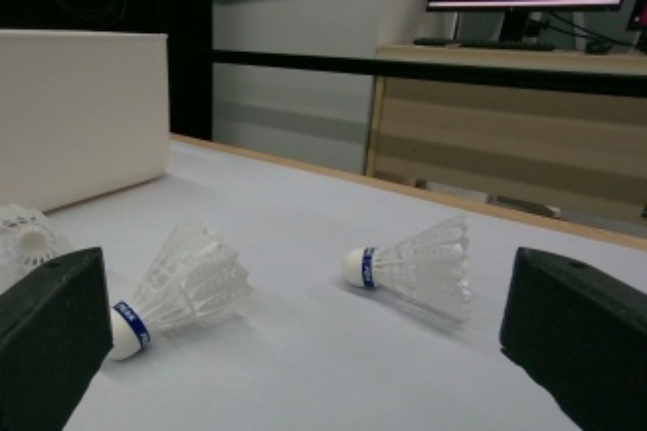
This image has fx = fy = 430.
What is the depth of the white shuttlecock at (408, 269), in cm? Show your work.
Actual span ≈ 7.6 cm
Endpoints: (343, 272), (465, 267)
Apparent span = sqrt((465 - 343)^2 + (272 - 267)^2) = 122 px
Depth = focal length * actual span / apparent span = 430 * 7.6 / 122 = 26.8 cm
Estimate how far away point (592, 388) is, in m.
0.07
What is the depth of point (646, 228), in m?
1.14
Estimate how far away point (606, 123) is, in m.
1.12
